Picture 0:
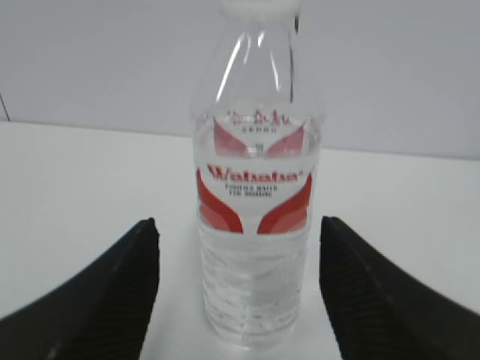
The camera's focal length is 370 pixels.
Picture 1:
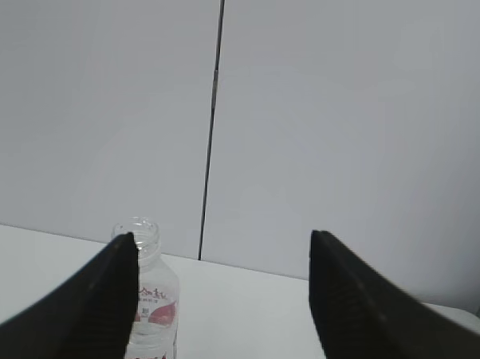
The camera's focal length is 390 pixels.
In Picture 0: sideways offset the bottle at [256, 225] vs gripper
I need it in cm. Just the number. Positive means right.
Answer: +0.9
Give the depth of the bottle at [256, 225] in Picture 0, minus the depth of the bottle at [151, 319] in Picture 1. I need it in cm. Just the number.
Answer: -8.4
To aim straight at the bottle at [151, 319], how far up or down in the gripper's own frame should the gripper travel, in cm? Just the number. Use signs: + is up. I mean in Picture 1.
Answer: -12.1
